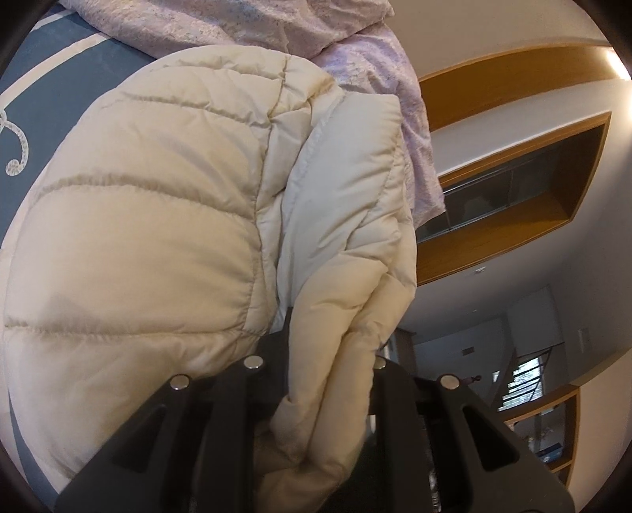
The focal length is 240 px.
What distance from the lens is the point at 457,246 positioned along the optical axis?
1480 mm

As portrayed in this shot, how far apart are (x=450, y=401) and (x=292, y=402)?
0.161 feet

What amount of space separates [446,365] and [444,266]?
3497mm

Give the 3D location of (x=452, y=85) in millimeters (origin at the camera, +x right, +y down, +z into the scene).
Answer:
(332, -414, 406)

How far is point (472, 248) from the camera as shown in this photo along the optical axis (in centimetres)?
140.6

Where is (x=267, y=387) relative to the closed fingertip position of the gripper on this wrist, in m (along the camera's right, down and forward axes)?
(-0.015, 0.008, -0.060)

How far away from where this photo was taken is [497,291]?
6.752 ft

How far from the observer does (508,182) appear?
43.78 inches

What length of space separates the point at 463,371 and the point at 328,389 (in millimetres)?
4960

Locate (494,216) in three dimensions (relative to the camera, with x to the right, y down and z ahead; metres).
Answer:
(1.279, -0.286, 1.363)

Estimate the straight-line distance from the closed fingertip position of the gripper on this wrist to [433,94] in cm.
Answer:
59.7

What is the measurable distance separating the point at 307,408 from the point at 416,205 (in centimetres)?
63.7

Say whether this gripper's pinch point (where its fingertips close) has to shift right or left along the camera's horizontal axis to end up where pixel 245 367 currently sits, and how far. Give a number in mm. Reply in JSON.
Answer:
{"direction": "left", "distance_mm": 23}

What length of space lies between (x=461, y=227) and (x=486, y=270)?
15.79 inches

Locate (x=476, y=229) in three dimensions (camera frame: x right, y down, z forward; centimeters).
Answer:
(114.1, -19.7, 142.8)

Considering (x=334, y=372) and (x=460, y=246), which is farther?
(x=460, y=246)

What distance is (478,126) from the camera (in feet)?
1.671

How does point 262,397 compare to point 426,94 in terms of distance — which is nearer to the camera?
point 262,397

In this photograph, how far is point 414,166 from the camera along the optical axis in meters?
0.483

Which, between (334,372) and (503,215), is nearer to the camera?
(334,372)

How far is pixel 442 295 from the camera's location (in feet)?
6.115

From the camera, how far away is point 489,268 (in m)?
1.461

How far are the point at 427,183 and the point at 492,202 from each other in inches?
47.26

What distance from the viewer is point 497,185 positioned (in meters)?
1.146

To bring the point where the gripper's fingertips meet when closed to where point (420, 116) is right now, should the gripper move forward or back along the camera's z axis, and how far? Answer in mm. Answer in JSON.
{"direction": "forward", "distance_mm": 263}

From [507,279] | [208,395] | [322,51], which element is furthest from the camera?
[507,279]

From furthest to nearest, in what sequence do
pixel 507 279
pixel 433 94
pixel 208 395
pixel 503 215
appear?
1. pixel 507 279
2. pixel 503 215
3. pixel 433 94
4. pixel 208 395
